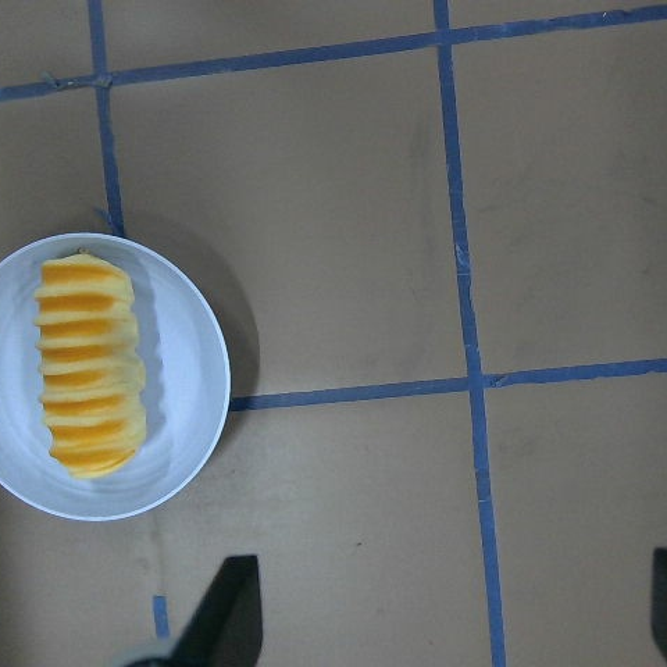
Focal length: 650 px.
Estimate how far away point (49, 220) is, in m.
0.468
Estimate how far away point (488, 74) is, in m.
0.444
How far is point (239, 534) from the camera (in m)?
0.475
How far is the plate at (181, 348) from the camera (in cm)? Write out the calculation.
Physical size ~ 20.0 cm
Edge pixels: (93, 234), (93, 520)
Size in pixels = 520 - 234 = 286 px
Distance from the camera = focal length * physical size / size in pixels = 650 * 20.0 / 286 = 45.5 cm
